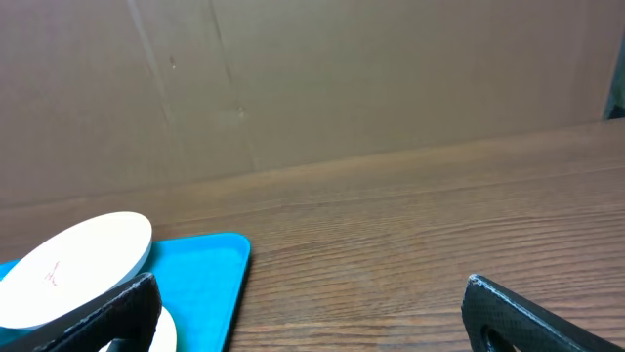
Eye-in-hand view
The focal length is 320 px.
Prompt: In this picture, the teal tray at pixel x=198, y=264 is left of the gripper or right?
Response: Left

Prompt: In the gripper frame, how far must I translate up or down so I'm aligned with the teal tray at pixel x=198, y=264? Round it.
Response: 20 cm down

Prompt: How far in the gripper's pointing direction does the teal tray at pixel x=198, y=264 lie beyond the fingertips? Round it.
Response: 25 cm

